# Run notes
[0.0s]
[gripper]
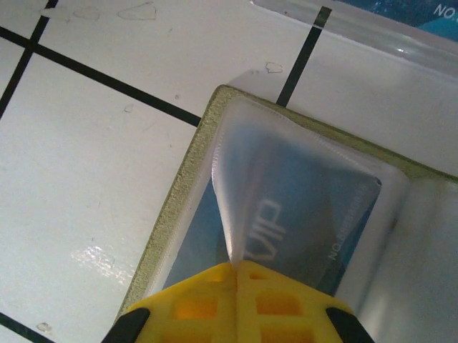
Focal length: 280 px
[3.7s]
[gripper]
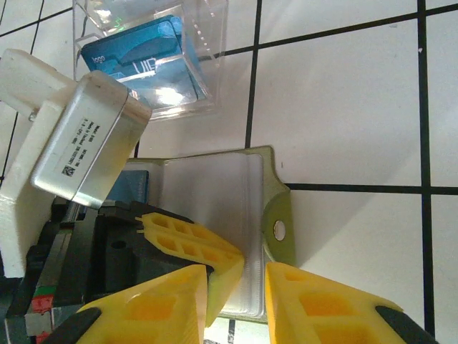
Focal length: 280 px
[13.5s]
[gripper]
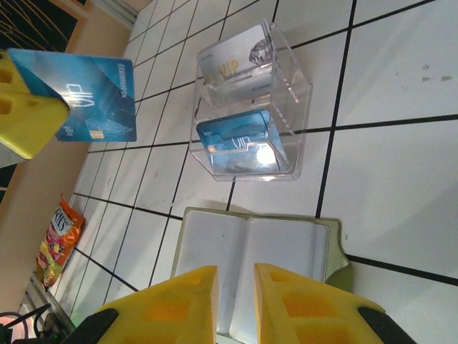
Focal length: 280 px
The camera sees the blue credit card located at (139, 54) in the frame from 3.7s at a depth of 19.6cm.
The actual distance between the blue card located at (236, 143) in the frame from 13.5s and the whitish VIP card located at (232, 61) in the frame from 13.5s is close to 7.8cm.
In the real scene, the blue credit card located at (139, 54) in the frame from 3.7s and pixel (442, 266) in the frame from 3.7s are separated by 21.6cm, point to point.
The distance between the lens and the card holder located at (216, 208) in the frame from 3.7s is 18.1cm.
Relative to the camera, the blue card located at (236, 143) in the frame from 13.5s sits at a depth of 25.9cm.
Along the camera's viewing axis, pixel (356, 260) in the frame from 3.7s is 14.8cm out.
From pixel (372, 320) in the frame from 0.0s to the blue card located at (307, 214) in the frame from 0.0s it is 4.1cm.
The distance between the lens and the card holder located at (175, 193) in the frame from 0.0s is 10.1cm.
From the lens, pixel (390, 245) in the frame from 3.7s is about 14.2cm away.
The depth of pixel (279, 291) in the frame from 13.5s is 7.0cm.
